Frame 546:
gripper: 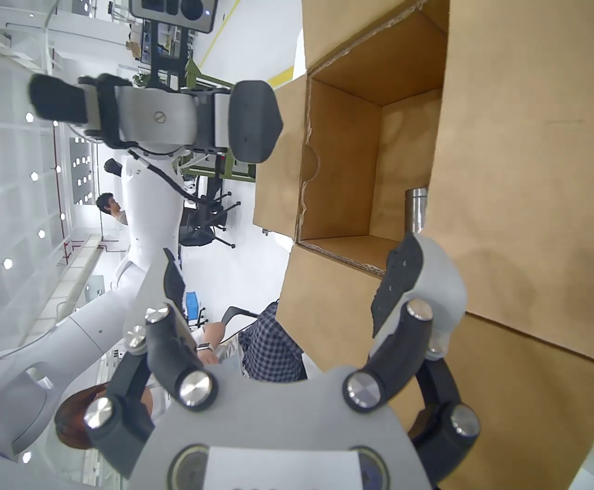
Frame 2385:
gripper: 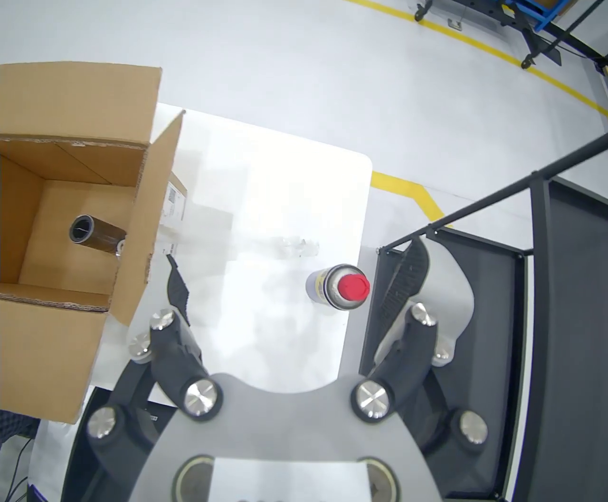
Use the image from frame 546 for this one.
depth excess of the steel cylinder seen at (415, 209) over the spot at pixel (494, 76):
6.1 inches
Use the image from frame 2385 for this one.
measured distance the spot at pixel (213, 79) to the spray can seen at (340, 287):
62.7 inches
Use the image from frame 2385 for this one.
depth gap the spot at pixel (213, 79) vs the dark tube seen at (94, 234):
41.2 inches
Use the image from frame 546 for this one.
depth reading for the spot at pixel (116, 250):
207.7 inches
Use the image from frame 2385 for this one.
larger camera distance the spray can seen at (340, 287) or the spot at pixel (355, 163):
the spot at pixel (355, 163)
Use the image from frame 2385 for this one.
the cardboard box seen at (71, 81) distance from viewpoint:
11.9 inches
